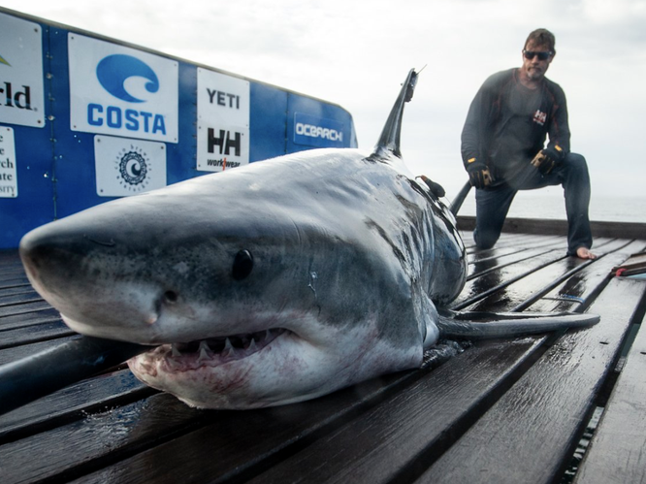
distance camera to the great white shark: 7 feet
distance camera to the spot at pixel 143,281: 6 feet
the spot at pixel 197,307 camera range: 6 feet
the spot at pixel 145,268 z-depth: 6 feet
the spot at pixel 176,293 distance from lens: 6 feet
